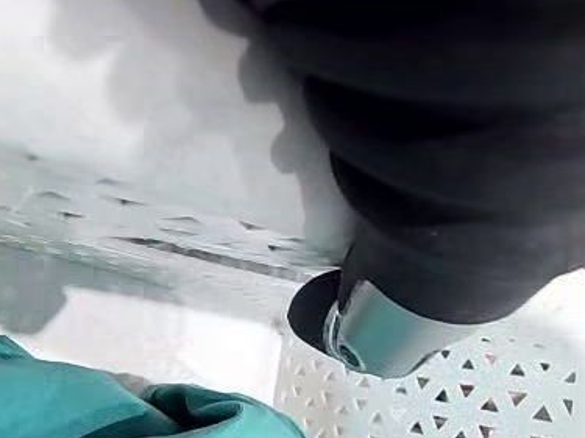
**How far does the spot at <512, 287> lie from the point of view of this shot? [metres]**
0.076 m

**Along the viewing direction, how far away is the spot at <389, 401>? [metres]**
0.229 m

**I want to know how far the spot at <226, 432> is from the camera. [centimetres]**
13.6 cm

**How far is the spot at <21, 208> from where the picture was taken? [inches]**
4.1 in

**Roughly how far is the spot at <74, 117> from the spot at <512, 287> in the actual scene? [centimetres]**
6.8 cm

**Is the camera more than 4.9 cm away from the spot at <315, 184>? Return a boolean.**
True

